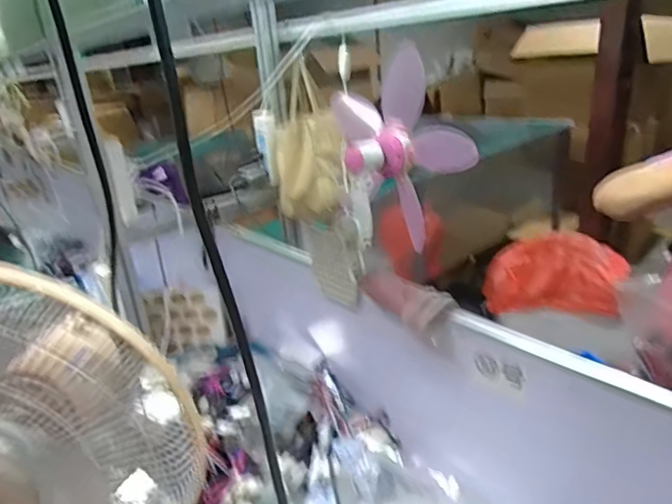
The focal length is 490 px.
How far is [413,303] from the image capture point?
2.215 ft

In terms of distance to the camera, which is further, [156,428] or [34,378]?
[156,428]

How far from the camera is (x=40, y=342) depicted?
0.580 m

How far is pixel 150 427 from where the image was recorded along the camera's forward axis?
60.7 centimetres

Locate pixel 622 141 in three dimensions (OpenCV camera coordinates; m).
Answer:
(1.358, -0.524, 2.317)

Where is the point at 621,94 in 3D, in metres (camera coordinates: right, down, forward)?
(1.357, -0.749, 2.322)

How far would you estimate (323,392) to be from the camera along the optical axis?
0.841 meters

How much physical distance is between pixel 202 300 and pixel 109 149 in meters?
0.374

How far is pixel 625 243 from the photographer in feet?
8.401

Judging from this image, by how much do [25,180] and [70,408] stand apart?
87.82 inches

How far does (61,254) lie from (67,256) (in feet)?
0.096

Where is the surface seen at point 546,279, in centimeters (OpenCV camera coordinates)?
(71.7, 9.2, 166.3)

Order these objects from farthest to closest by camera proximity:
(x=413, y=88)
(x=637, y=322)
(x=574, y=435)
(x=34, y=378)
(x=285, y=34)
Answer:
(x=285, y=34)
(x=637, y=322)
(x=413, y=88)
(x=574, y=435)
(x=34, y=378)

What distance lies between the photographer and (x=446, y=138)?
0.729 meters

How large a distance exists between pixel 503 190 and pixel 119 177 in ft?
6.216

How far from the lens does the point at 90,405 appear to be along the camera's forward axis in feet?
1.874

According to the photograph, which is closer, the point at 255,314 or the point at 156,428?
the point at 156,428

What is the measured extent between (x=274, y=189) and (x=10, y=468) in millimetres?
846

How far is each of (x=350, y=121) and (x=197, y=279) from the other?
19.24 inches

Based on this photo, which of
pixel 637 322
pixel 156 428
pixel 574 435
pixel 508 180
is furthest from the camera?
pixel 508 180

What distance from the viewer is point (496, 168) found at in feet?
7.501

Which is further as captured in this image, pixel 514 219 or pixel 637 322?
pixel 514 219

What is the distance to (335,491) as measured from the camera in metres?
0.760
